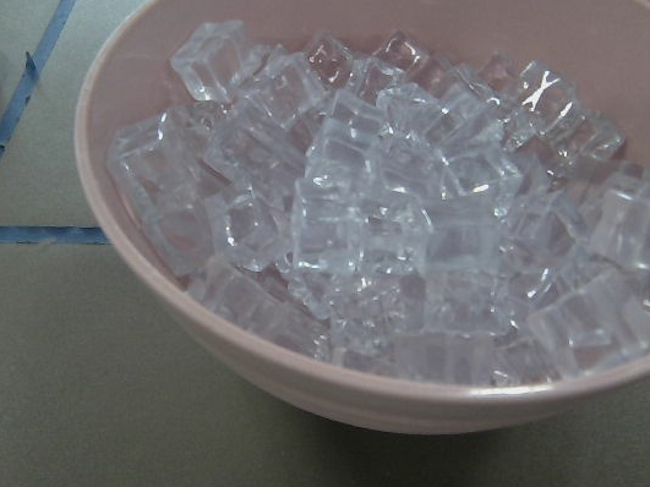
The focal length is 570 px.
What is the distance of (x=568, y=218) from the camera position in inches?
7.49

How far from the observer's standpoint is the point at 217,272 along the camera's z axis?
0.16 metres

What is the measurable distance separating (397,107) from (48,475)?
18.3 cm

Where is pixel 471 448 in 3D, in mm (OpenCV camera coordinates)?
(52, 73, 202)

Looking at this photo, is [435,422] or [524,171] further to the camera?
[524,171]

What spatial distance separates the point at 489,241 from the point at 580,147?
73 mm

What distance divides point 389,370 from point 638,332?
0.07 meters

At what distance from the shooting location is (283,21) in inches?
9.39

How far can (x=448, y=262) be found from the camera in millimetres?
177

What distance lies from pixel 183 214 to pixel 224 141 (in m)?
0.04

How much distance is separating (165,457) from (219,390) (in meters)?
0.03

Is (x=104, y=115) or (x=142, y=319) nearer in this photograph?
(x=104, y=115)

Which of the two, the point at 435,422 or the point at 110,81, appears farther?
the point at 110,81

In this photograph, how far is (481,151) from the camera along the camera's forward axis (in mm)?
205

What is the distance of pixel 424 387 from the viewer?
11.1 centimetres

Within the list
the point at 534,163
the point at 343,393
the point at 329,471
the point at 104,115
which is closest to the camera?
the point at 343,393

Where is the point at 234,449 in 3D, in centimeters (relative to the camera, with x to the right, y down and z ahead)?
(-3.2, 7.3, 19.8)

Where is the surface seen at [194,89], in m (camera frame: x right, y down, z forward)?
(-0.049, -0.057, 0.212)

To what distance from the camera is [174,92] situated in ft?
0.69

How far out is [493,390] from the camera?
0.368 ft

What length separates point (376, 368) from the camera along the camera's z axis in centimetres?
16.3

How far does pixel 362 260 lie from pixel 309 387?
2.61 inches

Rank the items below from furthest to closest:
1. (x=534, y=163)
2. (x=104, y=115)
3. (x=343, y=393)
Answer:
1. (x=534, y=163)
2. (x=104, y=115)
3. (x=343, y=393)
